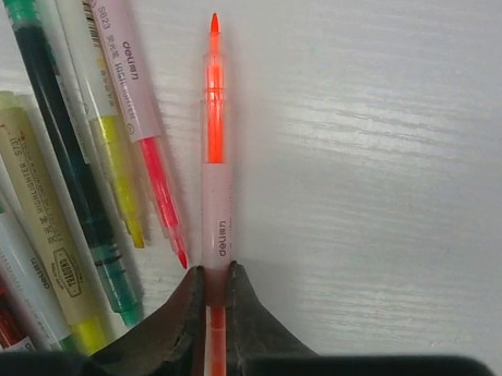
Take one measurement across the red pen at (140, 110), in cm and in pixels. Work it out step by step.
Real size ≈ 1.0 cm
Edges: (124, 115), (155, 106)
Size in pixels = √((155 − 124)² + (115 − 106)²) = 32 px
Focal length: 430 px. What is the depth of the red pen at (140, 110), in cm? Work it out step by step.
Distance = focal length × real size ÷ size in pixels = 430 × 1.0 ÷ 32 = 13.4 cm
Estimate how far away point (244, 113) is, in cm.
14.2
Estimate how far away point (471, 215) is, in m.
0.15
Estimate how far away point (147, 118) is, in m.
0.14
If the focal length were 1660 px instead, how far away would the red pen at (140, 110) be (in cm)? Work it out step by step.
Distance = focal length × real size ÷ size in pixels = 1660 × 1.0 ÷ 32 = 51.9 cm
